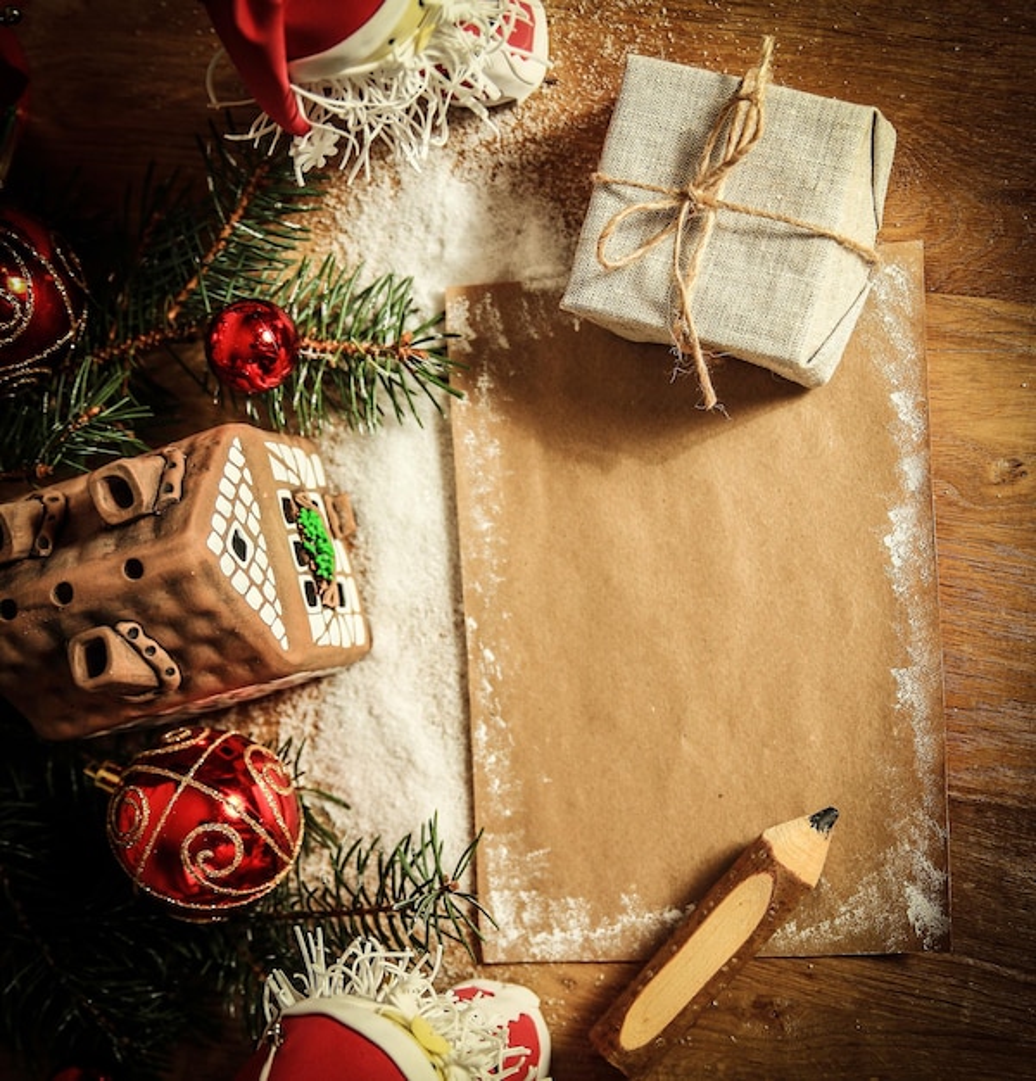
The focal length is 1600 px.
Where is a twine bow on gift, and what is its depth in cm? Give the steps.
Pixel: (705, 209)
Edge pixels: (677, 368), (770, 40)
Size in pixels = √((770 - 677)² + (368 - 40)²) = 341 px
True size ≈ 10.4 cm
Depth = focal length × true size / size in pixels = 1600 × 10.4 / 341 = 48.8 cm
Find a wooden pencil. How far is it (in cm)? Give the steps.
Pixel: (715, 941)
Edge pixels: (608, 1059), (833, 810)
Size in pixels = √((833 - 608)² + (1059 - 810)²) = 336 px
True size ≈ 10.8 cm
Depth = focal length × true size / size in pixels = 1600 × 10.8 / 336 = 51.4 cm
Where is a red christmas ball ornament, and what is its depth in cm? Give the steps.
Pixel: (206, 821)
Edge pixels: (109, 810), (301, 831)
Size in pixels = √((301 - 109)² + (831 - 810)²) = 193 px
True size ≈ 5.7 cm
Depth = focal length × true size / size in pixels = 1600 × 5.7 / 193 = 47.3 cm
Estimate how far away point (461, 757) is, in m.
0.544
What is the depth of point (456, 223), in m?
0.542
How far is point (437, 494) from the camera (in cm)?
54.5
